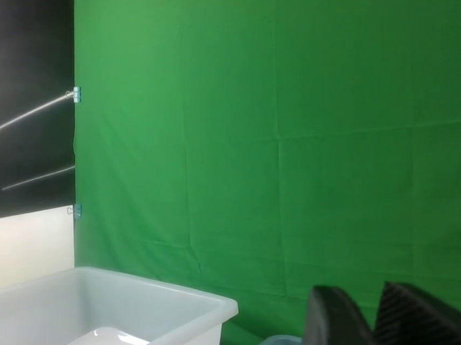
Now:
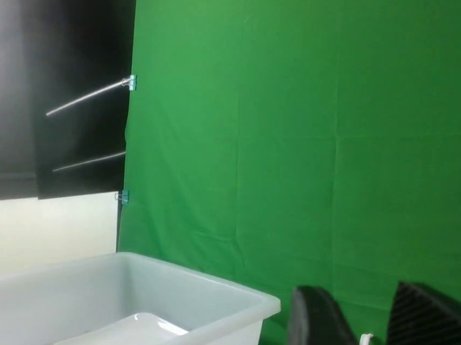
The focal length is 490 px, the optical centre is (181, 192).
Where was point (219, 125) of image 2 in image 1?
[166, 133]
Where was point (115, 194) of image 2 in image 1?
[67, 208]
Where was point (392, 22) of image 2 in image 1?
[323, 25]
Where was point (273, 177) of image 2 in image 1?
[222, 181]
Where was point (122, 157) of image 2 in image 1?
[72, 171]
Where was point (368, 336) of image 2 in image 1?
hidden
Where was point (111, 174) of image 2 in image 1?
[63, 189]
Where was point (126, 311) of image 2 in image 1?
[85, 328]
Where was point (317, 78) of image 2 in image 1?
[257, 82]
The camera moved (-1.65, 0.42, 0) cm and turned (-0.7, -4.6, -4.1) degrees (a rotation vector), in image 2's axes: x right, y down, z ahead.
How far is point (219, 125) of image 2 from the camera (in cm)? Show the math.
In image 1: (166, 133)
Lens distortion: small
Without the rotation = (166, 133) rotated by (0.7, 4.6, 4.1) degrees = (210, 127)
Shift in x = 210 - 219 = -9 px, too small to triangulate
Estimated depth: about 91.2 cm
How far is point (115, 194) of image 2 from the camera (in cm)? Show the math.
In image 1: (67, 208)
Lens distortion: small
Without the rotation = (67, 208) rotated by (0.7, 4.6, 4.1) degrees = (107, 195)
Shift in x = 107 - 115 = -8 px, too small to triangulate
Estimated depth: about 124.4 cm
